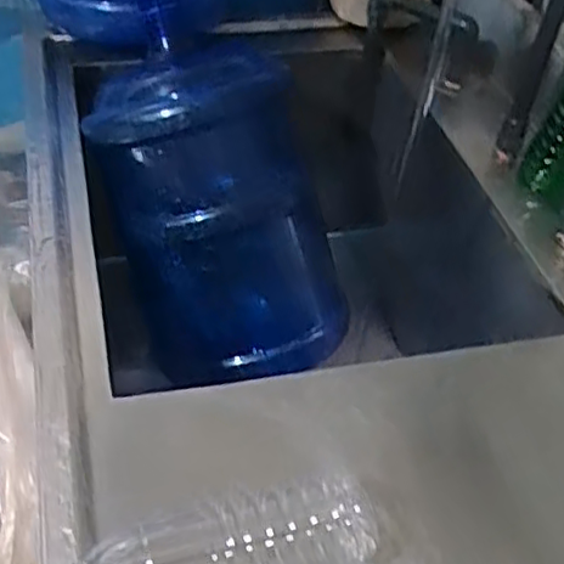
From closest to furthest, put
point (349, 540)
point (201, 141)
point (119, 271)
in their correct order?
point (349, 540)
point (201, 141)
point (119, 271)

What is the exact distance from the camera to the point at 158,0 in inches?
33.63

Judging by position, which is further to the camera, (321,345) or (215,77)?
(321,345)

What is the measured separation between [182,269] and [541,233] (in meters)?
0.417

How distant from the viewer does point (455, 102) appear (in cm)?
101.4

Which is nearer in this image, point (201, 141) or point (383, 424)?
point (383, 424)

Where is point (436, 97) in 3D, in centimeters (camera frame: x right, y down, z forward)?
(20.2, -24.1, 99.4)

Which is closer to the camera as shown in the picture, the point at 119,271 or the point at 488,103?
the point at 119,271

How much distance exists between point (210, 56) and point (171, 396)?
42.8cm

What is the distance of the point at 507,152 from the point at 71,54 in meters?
0.631

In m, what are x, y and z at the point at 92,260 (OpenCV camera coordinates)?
(-0.243, -0.027, 0.964)

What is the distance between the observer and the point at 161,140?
789mm

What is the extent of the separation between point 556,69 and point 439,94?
155mm

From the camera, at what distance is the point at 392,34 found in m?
1.054

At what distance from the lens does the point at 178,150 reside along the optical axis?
817 mm

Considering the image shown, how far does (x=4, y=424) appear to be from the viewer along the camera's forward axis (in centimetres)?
57.7

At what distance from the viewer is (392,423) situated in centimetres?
68.7

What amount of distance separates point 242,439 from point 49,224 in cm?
29.4

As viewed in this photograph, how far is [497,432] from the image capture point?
0.710 meters

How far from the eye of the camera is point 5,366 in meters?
0.637

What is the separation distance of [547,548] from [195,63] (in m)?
0.590

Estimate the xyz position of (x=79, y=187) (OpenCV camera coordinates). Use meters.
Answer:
(-0.243, -0.113, 0.897)

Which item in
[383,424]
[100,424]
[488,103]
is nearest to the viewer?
[100,424]
